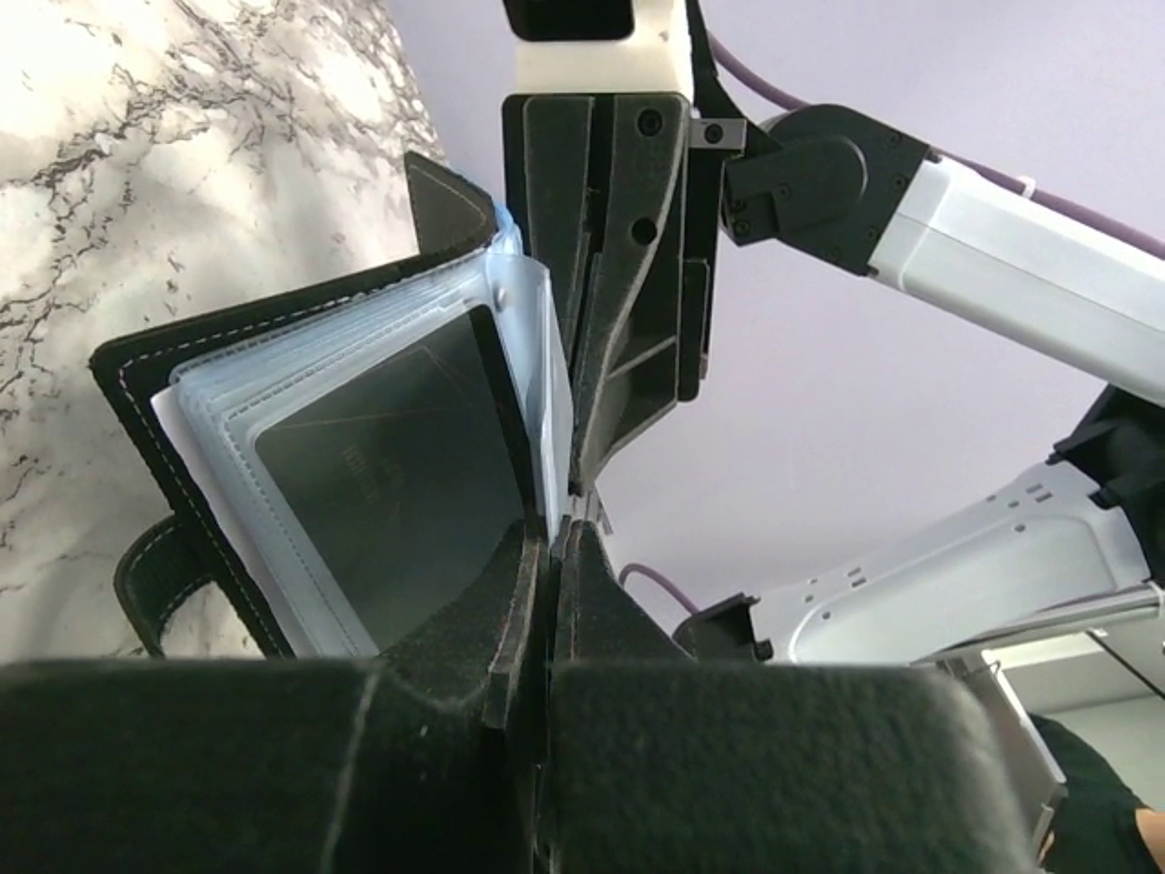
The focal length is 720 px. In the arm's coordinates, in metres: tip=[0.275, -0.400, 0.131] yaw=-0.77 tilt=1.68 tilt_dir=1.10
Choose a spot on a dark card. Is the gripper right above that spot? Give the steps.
Dark card: pixel (403, 472)
Spot straight below the gripper: (106, 666)
Offset right in the picture ≈ -0.020 m, after correcting for the viewing angle (in raw pixels, the point is right of the landing spot)
Offset up in the picture ≈ 0.008 m
Picture right, in the arm's axes = (cos(yaw), sin(yaw)) = (cos(-0.77), sin(-0.77)) = (0.718, -0.696)
Picture up, in the arm's axes = (-sin(yaw), cos(yaw)) = (0.696, 0.718)
Move = offset right × picture right + offset up × picture up = -0.020 × (0.718, -0.696) + 0.008 × (0.696, 0.718) = (-0.009, 0.020) m
Goal = tip + move = (0.275, -0.400) + (-0.009, 0.020) = (0.266, -0.380) m
Distance to move = √((-0.009)² + 0.020²) = 0.022 m
Lined up (within 0.02 m)? 0.022 ≥ 0.02, so no
